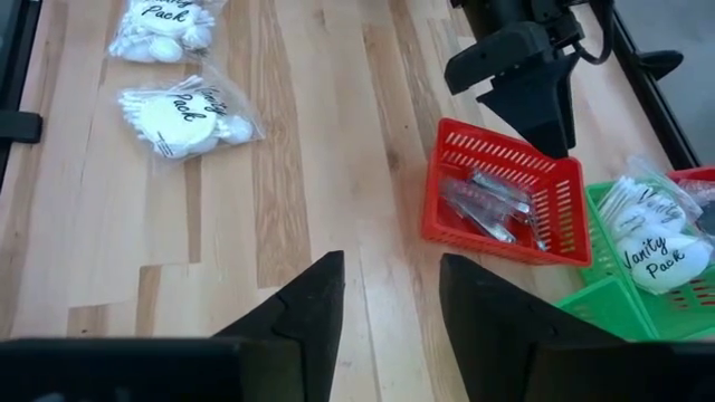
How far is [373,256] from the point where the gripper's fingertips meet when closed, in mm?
221

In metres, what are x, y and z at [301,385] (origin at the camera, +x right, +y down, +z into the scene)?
(-0.009, 0.030, 0.059)

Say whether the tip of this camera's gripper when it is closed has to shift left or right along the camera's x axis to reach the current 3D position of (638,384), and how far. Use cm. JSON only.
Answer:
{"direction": "right", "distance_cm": 2.0}

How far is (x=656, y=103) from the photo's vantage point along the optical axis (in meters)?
0.498

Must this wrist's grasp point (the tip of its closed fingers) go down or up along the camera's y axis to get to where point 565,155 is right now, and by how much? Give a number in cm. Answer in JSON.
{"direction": "up", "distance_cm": 5.4}

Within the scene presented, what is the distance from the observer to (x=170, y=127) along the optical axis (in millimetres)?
298

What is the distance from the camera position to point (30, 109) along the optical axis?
30.3cm

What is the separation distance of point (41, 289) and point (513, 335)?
0.321 m

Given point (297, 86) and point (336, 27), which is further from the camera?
point (336, 27)

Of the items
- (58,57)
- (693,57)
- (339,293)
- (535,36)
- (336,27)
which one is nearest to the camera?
(339,293)

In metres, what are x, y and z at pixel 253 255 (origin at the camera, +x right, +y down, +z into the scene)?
(-0.088, 0.043, 0.303)

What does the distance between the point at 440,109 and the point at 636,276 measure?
0.264 meters

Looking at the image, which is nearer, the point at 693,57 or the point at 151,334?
the point at 151,334

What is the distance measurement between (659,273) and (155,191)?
472 mm

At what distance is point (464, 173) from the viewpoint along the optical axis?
1.256 feet

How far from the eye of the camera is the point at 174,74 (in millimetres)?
348

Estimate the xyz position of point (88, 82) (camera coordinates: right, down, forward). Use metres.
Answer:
(-0.244, -0.110, 0.325)

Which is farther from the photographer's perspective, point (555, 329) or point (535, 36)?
point (535, 36)

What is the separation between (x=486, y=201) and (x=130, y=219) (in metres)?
0.324

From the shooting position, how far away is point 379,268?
0.325m

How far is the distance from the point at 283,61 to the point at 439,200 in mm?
222

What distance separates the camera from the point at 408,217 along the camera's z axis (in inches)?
13.87

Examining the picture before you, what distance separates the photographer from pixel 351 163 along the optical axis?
0.360m

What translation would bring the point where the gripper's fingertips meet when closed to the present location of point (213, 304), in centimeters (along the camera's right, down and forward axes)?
(-12.3, 6.0, 17.2)

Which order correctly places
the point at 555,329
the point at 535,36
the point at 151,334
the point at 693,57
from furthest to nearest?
the point at 693,57, the point at 151,334, the point at 535,36, the point at 555,329

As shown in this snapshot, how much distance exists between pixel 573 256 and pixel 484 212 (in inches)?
3.44

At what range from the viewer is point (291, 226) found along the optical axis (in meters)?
0.320
